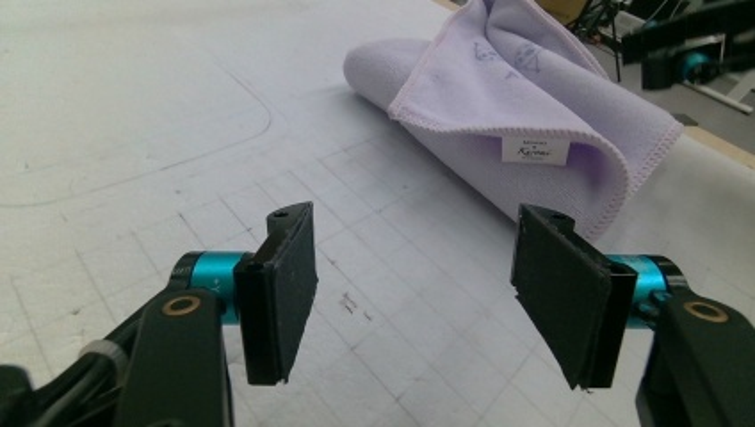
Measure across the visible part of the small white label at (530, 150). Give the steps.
True size ≈ 2.9 cm
Edges: (502, 149), (566, 152)
Apparent size = √((566 − 502)² + (152 − 149)²) = 64 px
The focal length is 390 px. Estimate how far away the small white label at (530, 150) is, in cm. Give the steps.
Distance = focal length × true size / apparent size = 390 × 2.9 / 64 = 17.7 cm
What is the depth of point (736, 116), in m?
2.401
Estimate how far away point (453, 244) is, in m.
0.195
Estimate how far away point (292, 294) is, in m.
0.080
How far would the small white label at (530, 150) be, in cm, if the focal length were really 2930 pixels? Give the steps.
Distance = focal length × true size / apparent size = 2930 × 2.9 / 64 = 132.8 cm
